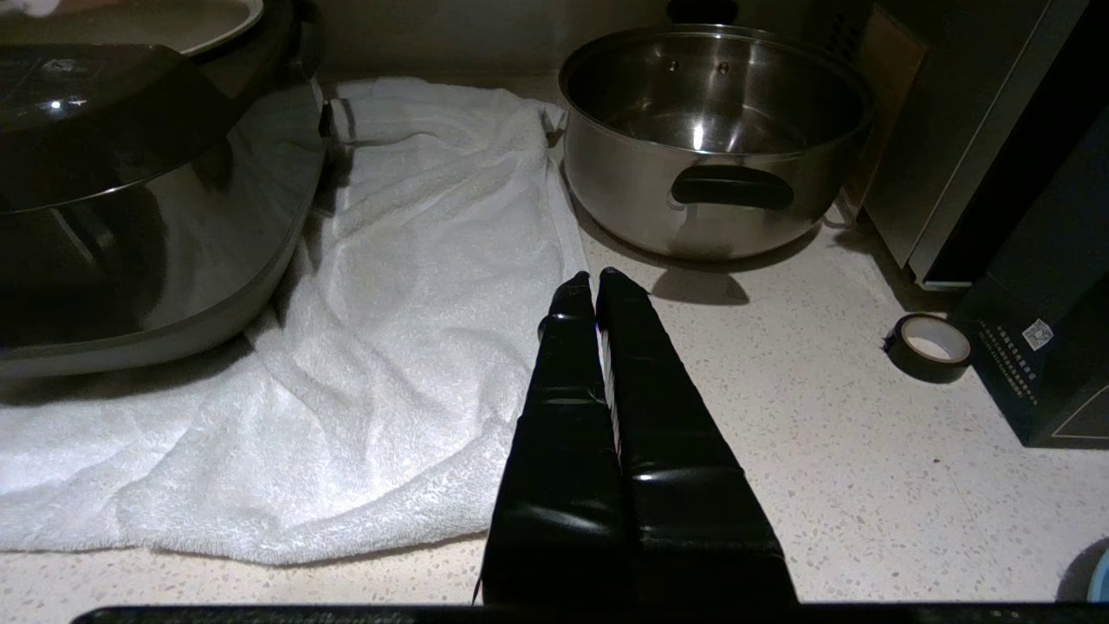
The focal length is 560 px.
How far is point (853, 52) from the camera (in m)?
0.479
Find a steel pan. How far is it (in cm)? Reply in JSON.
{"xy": [714, 129], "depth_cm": 54.6}
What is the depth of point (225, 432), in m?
0.339
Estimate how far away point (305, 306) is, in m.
0.407
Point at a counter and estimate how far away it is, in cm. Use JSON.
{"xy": [823, 417], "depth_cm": 35.1}
